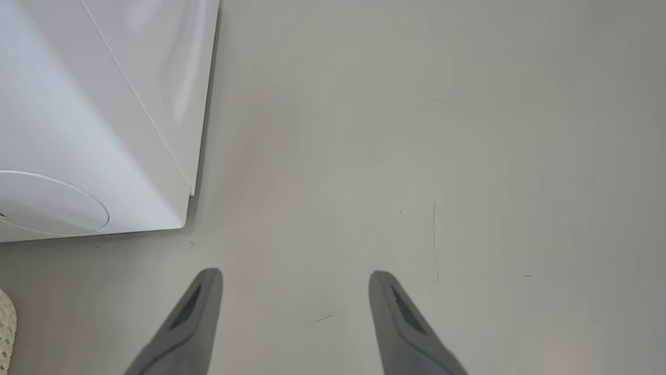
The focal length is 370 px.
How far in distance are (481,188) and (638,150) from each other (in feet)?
0.50

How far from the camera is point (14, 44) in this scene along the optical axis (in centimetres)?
16.1

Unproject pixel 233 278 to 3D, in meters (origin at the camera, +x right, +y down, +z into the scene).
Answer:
(-0.087, 0.081, 0.316)

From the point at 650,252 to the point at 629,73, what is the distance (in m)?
0.21

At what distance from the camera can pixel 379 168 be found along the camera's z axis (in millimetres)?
374

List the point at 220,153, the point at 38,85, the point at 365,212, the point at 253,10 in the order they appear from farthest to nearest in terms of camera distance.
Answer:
the point at 253,10 → the point at 220,153 → the point at 365,212 → the point at 38,85

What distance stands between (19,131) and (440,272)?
0.32 metres

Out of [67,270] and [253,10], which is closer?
[67,270]

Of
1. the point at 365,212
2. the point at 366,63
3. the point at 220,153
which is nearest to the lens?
the point at 365,212

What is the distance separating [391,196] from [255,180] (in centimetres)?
13.3

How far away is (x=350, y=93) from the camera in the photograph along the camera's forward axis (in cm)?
43.2

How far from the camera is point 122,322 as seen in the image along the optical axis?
299 millimetres

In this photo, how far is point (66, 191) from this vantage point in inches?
10.29

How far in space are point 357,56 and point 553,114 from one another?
21.7cm

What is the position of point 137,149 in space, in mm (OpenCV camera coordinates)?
(-136, -27, 248)

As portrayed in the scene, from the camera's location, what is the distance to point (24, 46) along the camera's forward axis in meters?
0.16

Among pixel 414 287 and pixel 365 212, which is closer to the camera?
pixel 414 287

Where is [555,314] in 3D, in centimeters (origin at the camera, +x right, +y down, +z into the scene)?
(16.7, 9.7, 29.3)

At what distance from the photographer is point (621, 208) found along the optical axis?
340 mm

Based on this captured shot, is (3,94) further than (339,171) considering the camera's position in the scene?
No

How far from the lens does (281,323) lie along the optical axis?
294 mm

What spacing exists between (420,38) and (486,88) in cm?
10.7

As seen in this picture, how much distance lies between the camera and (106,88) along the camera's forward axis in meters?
0.22
